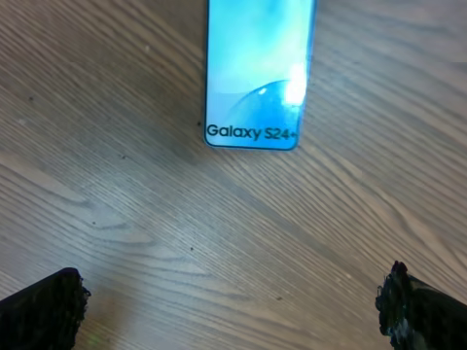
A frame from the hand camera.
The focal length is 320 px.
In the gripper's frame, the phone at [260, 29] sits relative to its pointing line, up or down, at 6.7 centimetres up.
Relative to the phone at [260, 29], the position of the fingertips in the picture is lower.
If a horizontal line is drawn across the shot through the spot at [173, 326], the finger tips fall above it.
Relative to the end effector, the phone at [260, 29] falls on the right.
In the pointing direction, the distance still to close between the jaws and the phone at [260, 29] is 17.4 centimetres.
